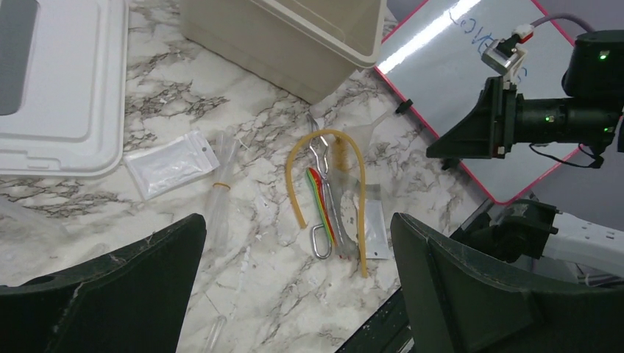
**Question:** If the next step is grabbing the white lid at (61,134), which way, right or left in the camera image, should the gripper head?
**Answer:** Left

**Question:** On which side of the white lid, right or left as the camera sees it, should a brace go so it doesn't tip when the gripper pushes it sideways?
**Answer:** Left

